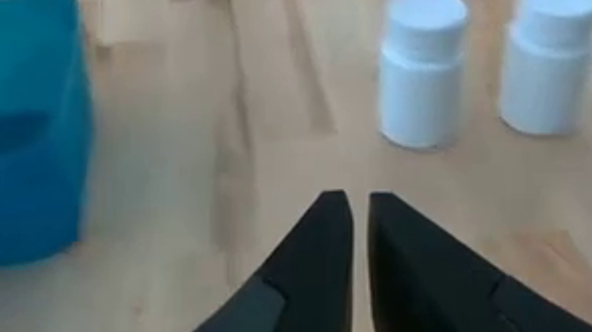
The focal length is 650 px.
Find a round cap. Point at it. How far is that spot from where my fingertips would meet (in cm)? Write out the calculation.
Where the fingertips would meet: pixel (360, 220), depth ≈ 11.0 cm
Round cap: pixel (425, 27), depth ≈ 30.2 cm
Forward = object depth − fingertip depth = 30.2 − 11.0 = 19.2 cm
Right of the fingertips ≈ 4.8 cm
Down from the fingertips ≈ -5.6 cm
Straight-line distance = √(forward² + right² + down²) = √(19.2² + 4.8² + (-5.6)²) = 20.6 cm
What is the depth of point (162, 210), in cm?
33.8
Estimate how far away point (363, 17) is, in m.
0.49
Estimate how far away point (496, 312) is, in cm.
6.6
